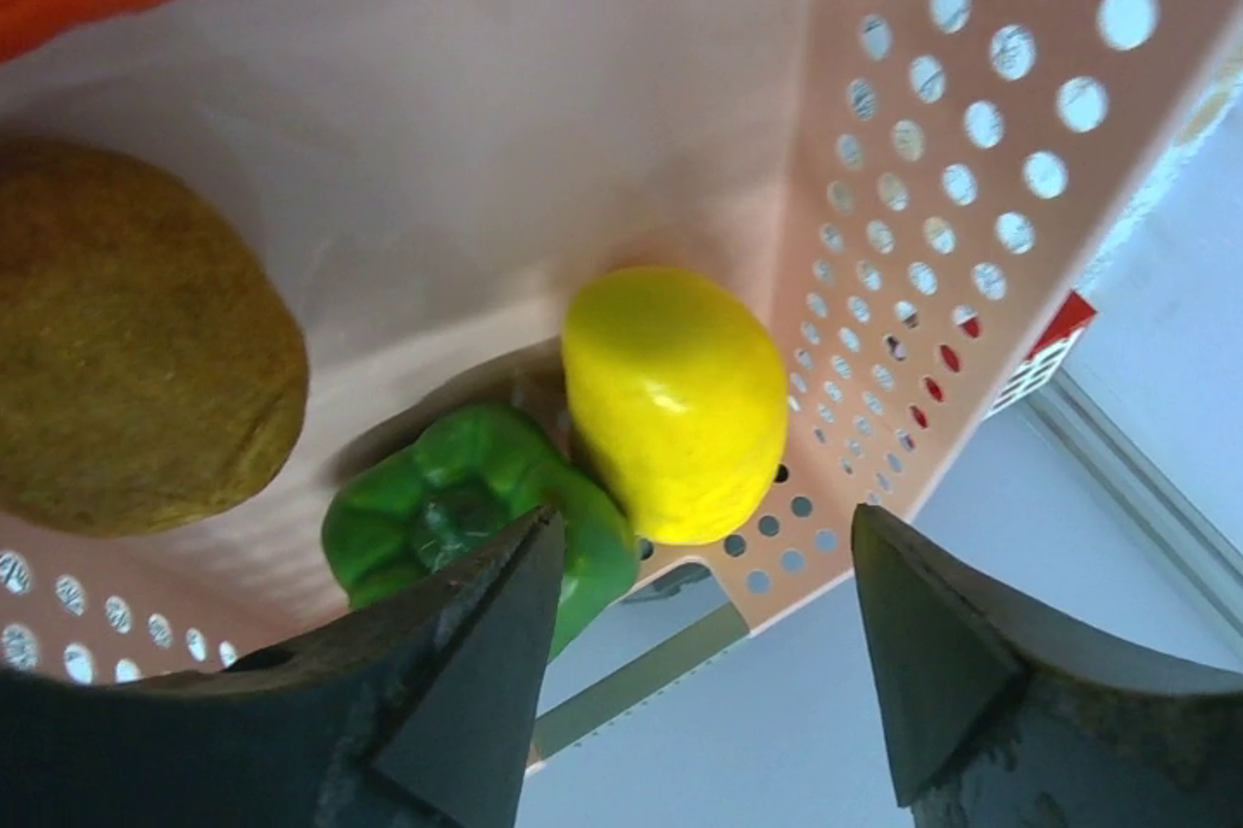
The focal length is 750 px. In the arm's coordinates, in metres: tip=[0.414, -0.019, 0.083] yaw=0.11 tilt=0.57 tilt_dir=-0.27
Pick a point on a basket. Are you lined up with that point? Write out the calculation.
Basket: at (877, 156)
Spot straight below the gripper: (542, 256)
Error right in the picture ≈ 0.074 m
Error up in the picture ≈ 0.020 m
Picture right, in the arm's axes = (cos(yaw), sin(yaw)) = (cos(0.11), sin(0.11)) = (0.994, 0.110)
Picture up, in the arm's axes = (-sin(yaw), cos(yaw)) = (-0.110, 0.994)
Move = error right × picture right + error up × picture up = 0.074 × (0.994, 0.110) + 0.020 × (-0.110, 0.994) = (0.071, 0.028) m
Target = tip + move = (0.414, -0.019) + (0.071, 0.028) = (0.485, 0.009) m
Distance to move = √(0.071² + 0.028²) = 0.076 m
Lined up (within 0.02 m)? 0.076 ≥ 0.02, so no
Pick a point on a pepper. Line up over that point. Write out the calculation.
Pepper: at (480, 470)
Spot straight below the gripper: (542, 256)
Error right in the picture ≈ -0.038 m
Error up in the picture ≈ -0.033 m
Picture right, in the arm's axes = (cos(yaw), sin(yaw)) = (cos(0.11), sin(0.11)) = (0.994, 0.110)
Picture up, in the arm's axes = (-sin(yaw), cos(yaw)) = (-0.110, 0.994)
Move = error right × picture right + error up × picture up = -0.038 × (0.994, 0.110) + (-0.033) × (-0.110, 0.994) = (-0.034, -0.037) m
Target = tip + move = (0.414, -0.019) + (-0.034, -0.037) = (0.380, -0.056) m
Distance to move = √((-0.034)² + (-0.037)²) = 0.050 m
Lined up before moving (within 0.02 m)? 0.050 ≥ 0.02, so no
